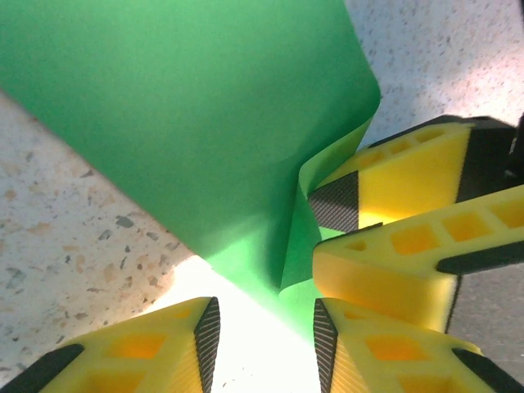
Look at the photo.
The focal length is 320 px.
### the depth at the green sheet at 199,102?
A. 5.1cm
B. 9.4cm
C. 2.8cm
B

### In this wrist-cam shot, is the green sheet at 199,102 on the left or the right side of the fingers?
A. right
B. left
B

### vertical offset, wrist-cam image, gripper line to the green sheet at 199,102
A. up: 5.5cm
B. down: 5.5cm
A

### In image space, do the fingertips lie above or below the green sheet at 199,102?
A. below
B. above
A

